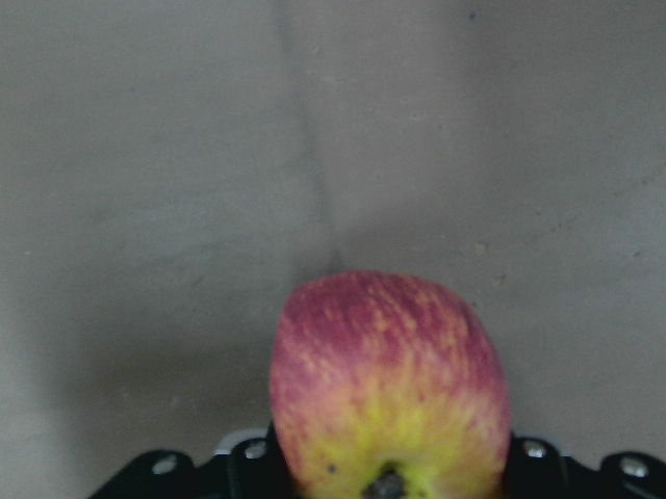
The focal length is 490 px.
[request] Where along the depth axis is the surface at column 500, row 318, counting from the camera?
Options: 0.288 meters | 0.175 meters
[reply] 0.175 meters
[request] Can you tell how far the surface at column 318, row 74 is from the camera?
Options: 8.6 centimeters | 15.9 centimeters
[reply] 15.9 centimeters
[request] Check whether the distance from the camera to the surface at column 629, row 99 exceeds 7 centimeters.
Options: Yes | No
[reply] Yes
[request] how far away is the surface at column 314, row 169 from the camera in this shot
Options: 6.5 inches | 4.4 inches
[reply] 6.5 inches
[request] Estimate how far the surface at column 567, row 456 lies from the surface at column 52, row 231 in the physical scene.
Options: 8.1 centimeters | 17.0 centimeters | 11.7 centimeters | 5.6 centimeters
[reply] 17.0 centimeters
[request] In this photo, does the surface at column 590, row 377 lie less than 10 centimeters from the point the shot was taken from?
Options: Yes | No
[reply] No
